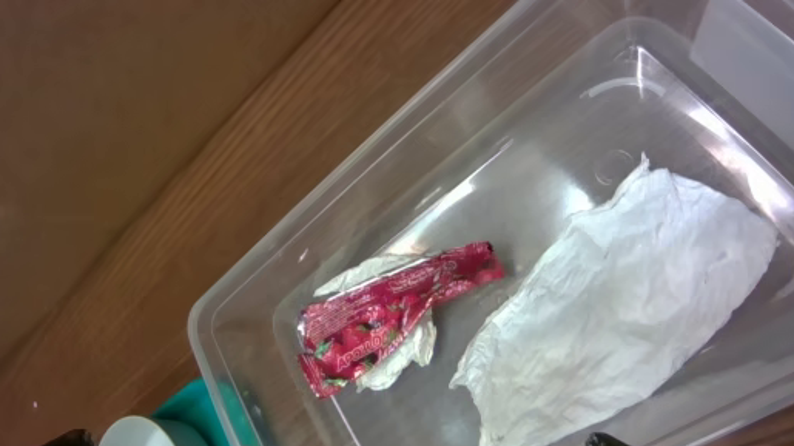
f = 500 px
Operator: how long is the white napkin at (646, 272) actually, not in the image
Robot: Best guess, 17.8 cm.
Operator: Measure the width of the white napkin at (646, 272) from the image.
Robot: Just about 8.9 cm.
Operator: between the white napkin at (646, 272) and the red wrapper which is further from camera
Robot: I think the red wrapper.
